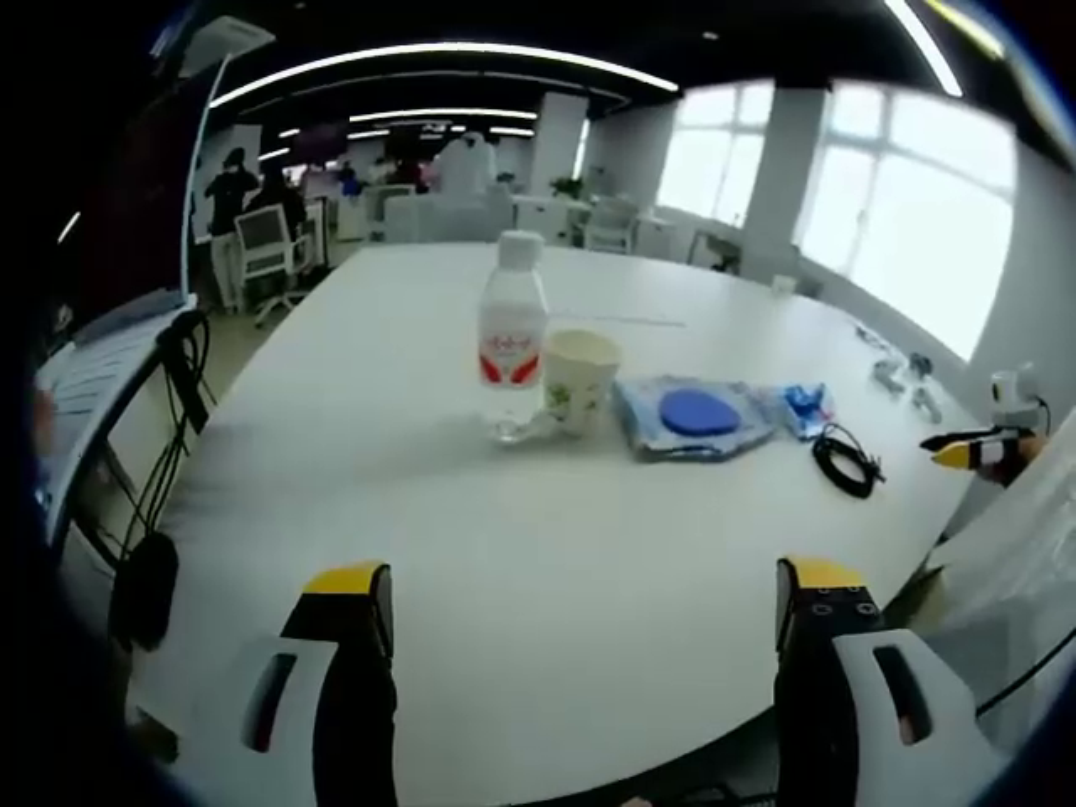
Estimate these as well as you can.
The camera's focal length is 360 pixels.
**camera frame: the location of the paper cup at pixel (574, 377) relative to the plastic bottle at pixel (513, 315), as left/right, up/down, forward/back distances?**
right 44 mm, down 41 mm and forward 48 mm

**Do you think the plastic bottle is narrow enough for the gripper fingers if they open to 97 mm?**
yes

